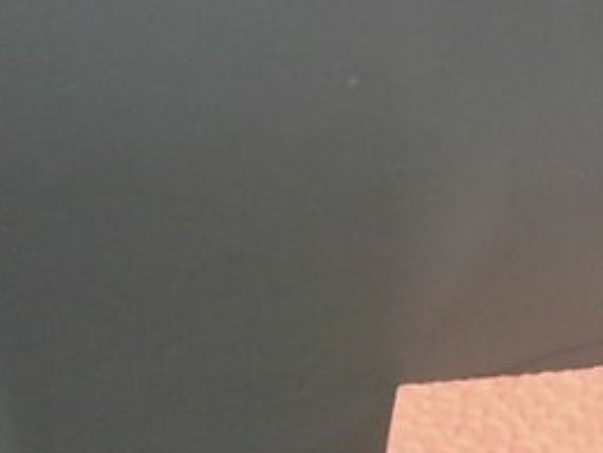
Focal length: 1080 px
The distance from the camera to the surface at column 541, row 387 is 164mm.
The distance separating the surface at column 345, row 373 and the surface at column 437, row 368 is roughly 15mm.
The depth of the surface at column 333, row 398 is 178mm.
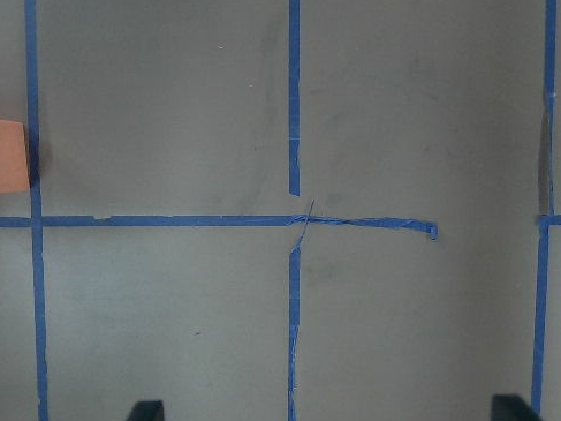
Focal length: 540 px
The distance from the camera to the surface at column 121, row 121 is 498mm.
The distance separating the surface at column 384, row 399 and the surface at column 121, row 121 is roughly 365mm.
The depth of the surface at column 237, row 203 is 504mm.
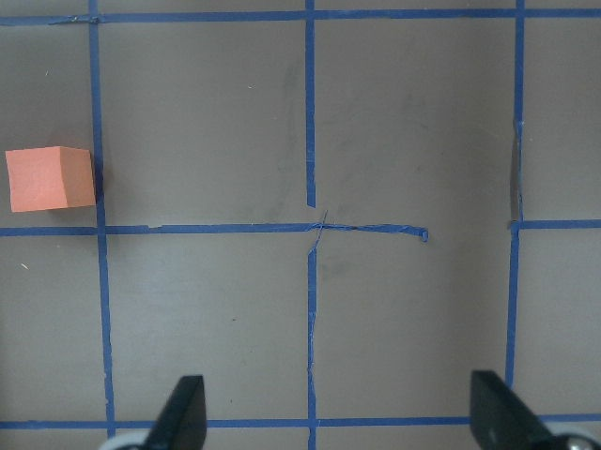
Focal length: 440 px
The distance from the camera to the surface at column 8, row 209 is 505mm.
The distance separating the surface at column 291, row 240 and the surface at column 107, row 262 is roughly 217mm.
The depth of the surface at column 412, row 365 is 522mm.
